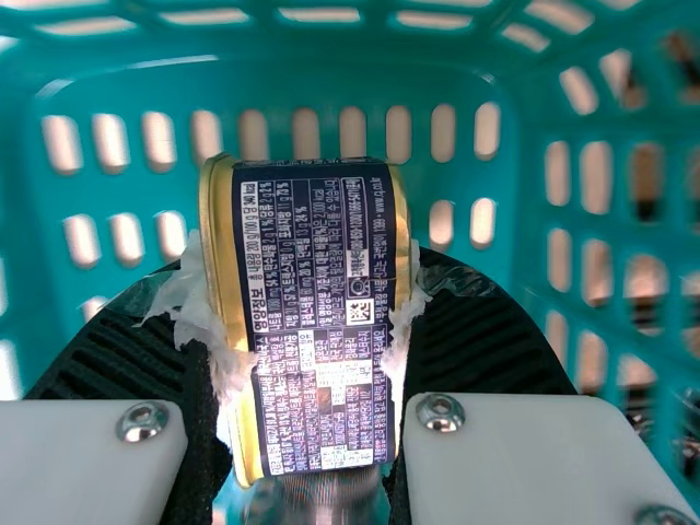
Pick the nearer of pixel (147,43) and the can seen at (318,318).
The can seen at (318,318) is nearer the lens.

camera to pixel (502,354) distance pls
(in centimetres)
Depth: 9 centimetres.

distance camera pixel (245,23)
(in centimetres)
I'd say 14 centimetres.

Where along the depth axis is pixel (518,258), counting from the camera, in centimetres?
19 centimetres or so.

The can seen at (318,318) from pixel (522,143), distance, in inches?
5 inches or so.

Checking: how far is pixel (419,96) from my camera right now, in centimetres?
It's about 17 centimetres away.

